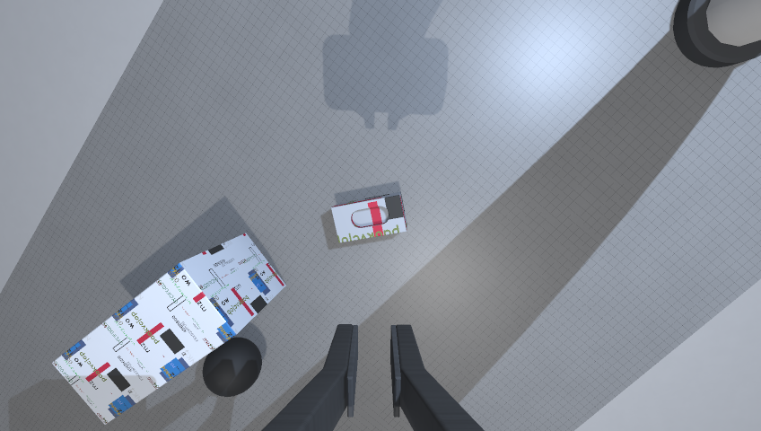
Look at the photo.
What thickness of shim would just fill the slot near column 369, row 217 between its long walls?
20 millimetres.

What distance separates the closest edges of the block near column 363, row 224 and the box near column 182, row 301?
100 millimetres.

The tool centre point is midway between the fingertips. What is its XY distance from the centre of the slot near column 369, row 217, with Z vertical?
35 millimetres.

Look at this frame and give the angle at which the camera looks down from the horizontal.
78 deg.

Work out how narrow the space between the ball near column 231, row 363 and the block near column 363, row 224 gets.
176 millimetres.

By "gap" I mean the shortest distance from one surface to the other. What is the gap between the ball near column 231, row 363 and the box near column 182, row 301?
8 millimetres.

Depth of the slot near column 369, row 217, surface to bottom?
8 millimetres.

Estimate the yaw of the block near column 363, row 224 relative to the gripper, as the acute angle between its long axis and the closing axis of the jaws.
12 deg.

